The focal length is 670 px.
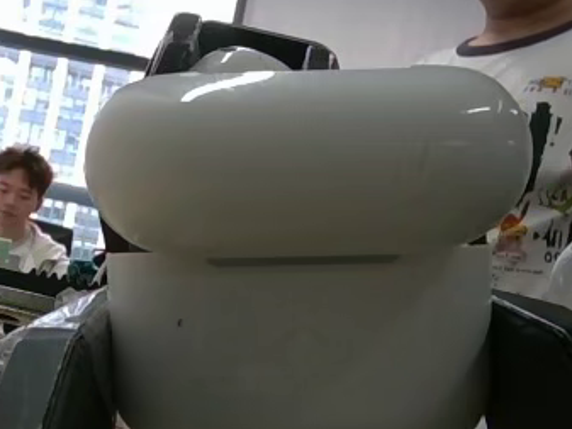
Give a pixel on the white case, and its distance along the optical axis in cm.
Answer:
(306, 300), 8.9 cm

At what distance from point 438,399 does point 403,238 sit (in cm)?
2.3

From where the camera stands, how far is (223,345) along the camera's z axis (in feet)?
0.292

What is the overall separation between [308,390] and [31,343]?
1.44 inches

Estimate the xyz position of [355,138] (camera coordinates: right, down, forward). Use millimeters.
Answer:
(8, -9, 79)

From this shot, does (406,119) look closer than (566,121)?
Yes

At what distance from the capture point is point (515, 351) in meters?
0.090

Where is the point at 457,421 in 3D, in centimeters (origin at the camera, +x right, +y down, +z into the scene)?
(2.3, 2.8, 9.0)

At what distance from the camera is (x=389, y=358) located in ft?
0.293

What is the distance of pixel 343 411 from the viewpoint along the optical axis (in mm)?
89

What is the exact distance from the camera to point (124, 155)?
7.9 centimetres

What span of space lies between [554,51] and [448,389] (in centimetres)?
91.6

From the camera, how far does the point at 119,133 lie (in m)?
0.079

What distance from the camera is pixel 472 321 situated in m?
0.091

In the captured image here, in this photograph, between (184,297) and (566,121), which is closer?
(184,297)

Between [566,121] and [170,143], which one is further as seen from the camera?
[566,121]

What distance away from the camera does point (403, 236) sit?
0.084 metres

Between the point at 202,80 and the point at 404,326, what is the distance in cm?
4.1
